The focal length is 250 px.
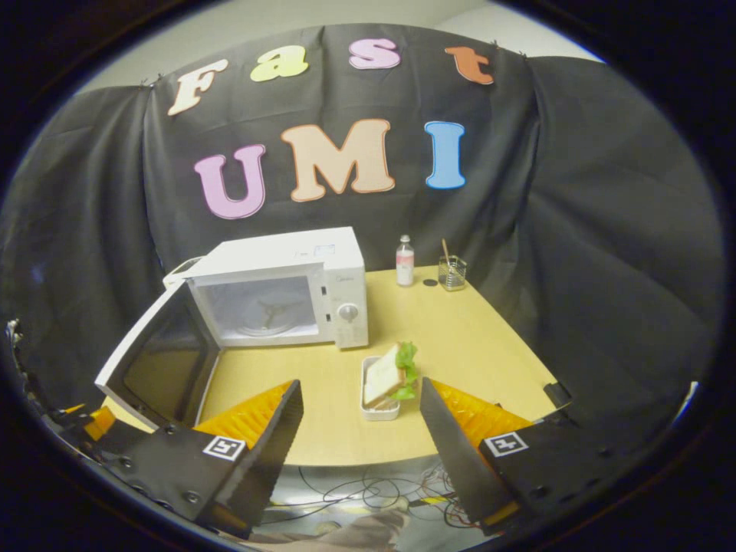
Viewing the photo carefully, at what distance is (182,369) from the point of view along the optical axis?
0.356 metres

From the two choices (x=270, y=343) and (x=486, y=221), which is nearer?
(x=270, y=343)

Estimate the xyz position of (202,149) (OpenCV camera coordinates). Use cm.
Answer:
(-64.0, -57.4, 67.0)

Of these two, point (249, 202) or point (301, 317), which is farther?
point (249, 202)

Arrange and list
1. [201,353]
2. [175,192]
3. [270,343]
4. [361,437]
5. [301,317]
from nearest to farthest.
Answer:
[361,437], [201,353], [270,343], [301,317], [175,192]

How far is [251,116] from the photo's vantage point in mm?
633

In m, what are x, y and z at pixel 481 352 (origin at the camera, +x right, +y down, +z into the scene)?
(0.285, 0.214, 0.542)

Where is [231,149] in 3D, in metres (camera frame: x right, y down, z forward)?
(-0.498, -0.540, 0.689)

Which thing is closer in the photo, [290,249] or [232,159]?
[290,249]

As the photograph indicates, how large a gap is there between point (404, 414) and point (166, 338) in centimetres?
48.9

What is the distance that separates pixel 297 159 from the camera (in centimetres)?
73.4

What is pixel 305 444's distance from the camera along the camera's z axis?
332 millimetres

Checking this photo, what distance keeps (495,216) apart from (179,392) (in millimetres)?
1211

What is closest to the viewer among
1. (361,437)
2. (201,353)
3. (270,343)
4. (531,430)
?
(531,430)

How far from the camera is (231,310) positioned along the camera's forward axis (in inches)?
25.53

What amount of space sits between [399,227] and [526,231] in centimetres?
58.7

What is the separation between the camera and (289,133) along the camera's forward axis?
26.86 inches

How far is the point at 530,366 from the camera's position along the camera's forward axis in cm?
46.4

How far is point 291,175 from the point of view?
30.08 inches

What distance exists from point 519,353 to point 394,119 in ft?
2.948

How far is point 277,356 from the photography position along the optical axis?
21.96 inches

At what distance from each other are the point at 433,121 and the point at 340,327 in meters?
0.829

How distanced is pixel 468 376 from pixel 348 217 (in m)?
0.695
